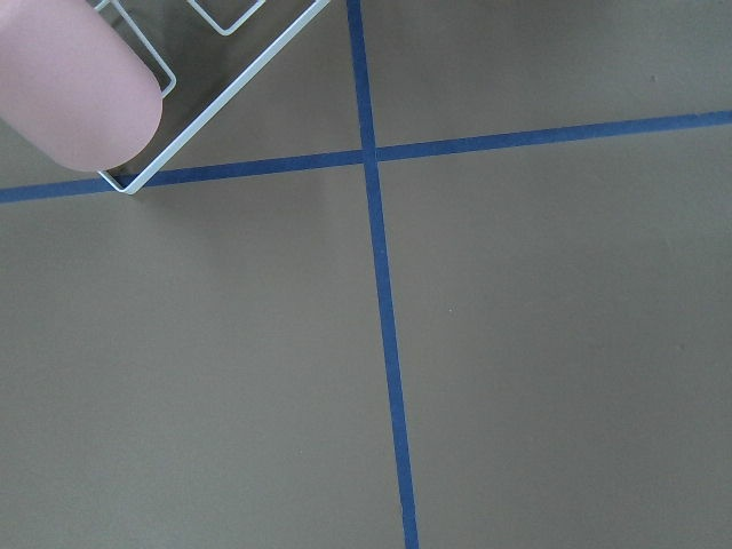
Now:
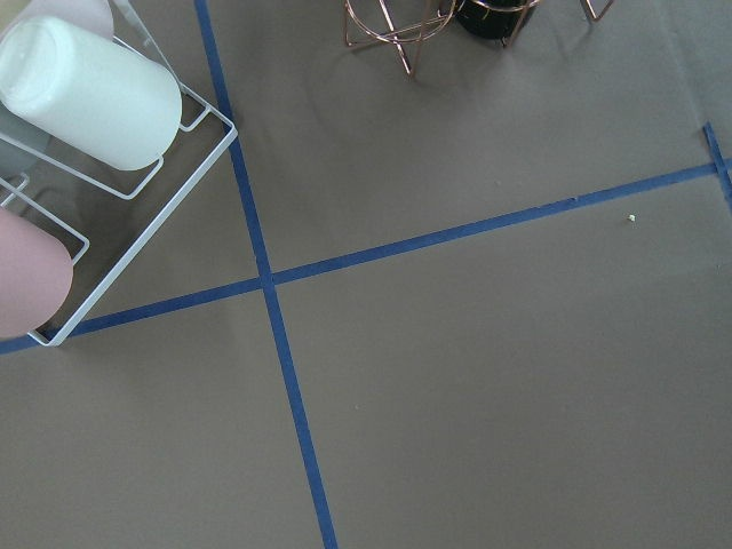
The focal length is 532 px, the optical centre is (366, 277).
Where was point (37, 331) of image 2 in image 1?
[109, 174]
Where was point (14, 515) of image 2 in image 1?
[74, 366]
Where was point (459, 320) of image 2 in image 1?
[580, 233]
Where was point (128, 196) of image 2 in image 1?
[225, 31]
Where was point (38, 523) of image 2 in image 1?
[99, 378]
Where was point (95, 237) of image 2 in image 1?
[182, 75]
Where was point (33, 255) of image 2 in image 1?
[125, 76]
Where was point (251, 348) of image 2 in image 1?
[342, 228]
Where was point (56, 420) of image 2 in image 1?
[125, 274]
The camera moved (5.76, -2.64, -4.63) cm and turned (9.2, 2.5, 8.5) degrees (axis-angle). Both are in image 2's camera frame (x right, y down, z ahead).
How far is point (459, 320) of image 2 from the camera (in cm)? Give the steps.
Same point in image 1: (580, 233)
Lens distortion: small
Corrected for the turn = (580, 233) rotated by (-9.2, -2.5, -8.5) degrees = (550, 289)
Disparity in x = 550 − 459 = 91 px
Pixels from centre = 550 − 366 = 184 px
Depth = (focal length × move right − pixels from centre × move ahead) ÷ disparity = (532 × 5.76 − 184 × (-4.63)) ÷ 91 = (3064.32 − (-851.92)) ÷ 91 = 3916.24 ÷ 91 = 43.0 cm
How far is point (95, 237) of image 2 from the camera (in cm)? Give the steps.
Same point in image 1: (182, 75)
Lens distortion: small
Corrected for the turn = (182, 75) rotated by (-9.2, -2.5, -8.5) degrees = (143, 195)
Disparity in x = 143 − 95 = 48 px
Pixels from centre = 143 − 366 = -223 px
Depth = (focal length × move right − pixels from centre × move ahead) ÷ disparity = (532 × 5.76 − (-223) × (-4.63)) ÷ 48 = (3064.32 − 1032.49) ÷ 48 = 2031.83 ÷ 48 = 42.3 cm
